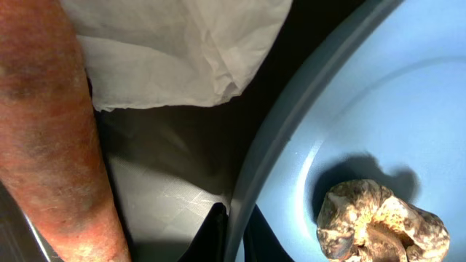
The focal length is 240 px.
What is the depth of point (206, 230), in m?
0.069
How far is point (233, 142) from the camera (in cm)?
9.5
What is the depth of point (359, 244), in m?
0.101
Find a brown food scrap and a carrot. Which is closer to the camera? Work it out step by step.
Brown food scrap: at (374, 229), depth ≈ 10.1 cm
Carrot: at (54, 178), depth ≈ 6.5 cm
Compare the depths: 6.5 < 10.1
Closer to the camera: carrot
